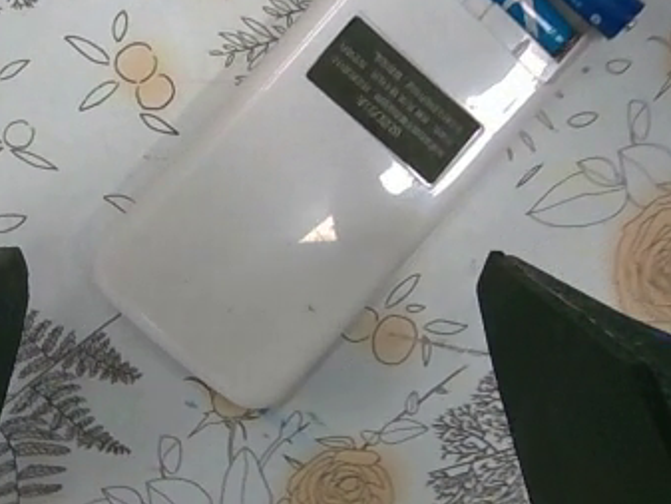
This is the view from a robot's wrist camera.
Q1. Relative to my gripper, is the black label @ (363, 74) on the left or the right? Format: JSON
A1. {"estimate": "right"}

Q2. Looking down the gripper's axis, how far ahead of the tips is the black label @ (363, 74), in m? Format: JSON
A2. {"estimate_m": 0.041}

